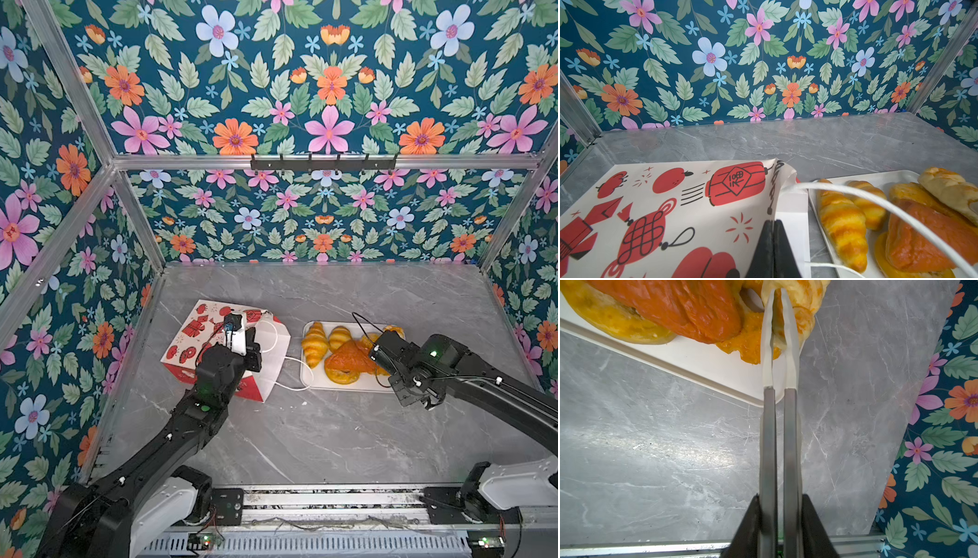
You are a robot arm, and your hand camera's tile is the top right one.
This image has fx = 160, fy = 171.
Prompt: Looking at the image, how far left or right of the fingertips is the flat white tray located at (881,181) (cm)? Return JSON. Count right as positive.
Response: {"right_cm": 26.0}

Prompt: For the fingers to point straight at the glossy orange-brown bun located at (909,244), how much horizontal and vertical travel is needed (cm)? Return JSON. Use signs: + is right and down.
Response: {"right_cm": 18.4, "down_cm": 12.2}

Prompt: how much further does the gripper need to advance to be level with the pale braided loaf located at (951,192)
Use cm. Return JSON.
Response: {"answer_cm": 13.4}

Prompt: I need to center on the pale braided loaf located at (951,192). Shift left or right? Return JSON.
Response: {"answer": "right"}

Prompt: Looking at this photo, what's the depth of the flat white tray located at (881,181) (cm)? Return JSON.
Response: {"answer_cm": 37.2}

